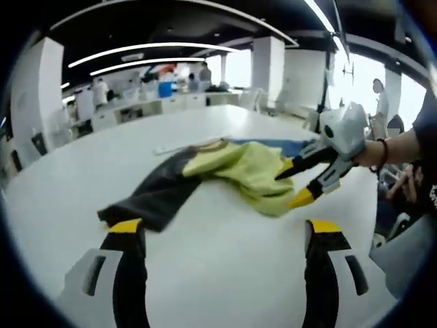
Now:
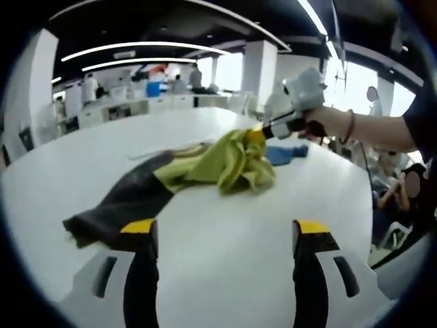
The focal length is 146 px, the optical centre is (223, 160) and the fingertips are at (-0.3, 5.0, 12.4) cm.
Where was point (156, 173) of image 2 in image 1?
[181, 167]
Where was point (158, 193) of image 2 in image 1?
[183, 186]
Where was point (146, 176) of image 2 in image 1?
[174, 170]
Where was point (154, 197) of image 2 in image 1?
[180, 190]
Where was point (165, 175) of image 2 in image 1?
[190, 169]
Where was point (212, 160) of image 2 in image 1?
[233, 155]
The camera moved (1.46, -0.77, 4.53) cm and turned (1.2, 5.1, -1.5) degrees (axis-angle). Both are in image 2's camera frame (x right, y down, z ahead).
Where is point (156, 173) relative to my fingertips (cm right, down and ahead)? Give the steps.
Same point in image 1: (181, 167)
Lens distortion: too large to triangulate
Estimated depth ≈ 24.6 cm
Right of the camera ≈ -12.5 cm
Down from the camera ≈ 2.3 cm
From the fingertips = (right, down, depth) − fingertips = (-12.5, 2.3, 24.6) − (-0.3, 5.0, 12.4) = (-12.2, -2.7, 12.2) cm
Between the fingers? no
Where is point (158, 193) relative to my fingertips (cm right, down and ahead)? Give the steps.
Same point in image 1: (183, 186)
Lens distortion: too large to triangulate
Estimated depth ≈ 23.9 cm
Right of the camera ≈ -11.9 cm
Down from the camera ≈ 5.8 cm
From the fingertips = (right, down, depth) − fingertips = (-11.9, 5.8, 23.9) − (-0.3, 5.0, 12.4) = (-11.6, 0.8, 11.5) cm
Between the fingers? no
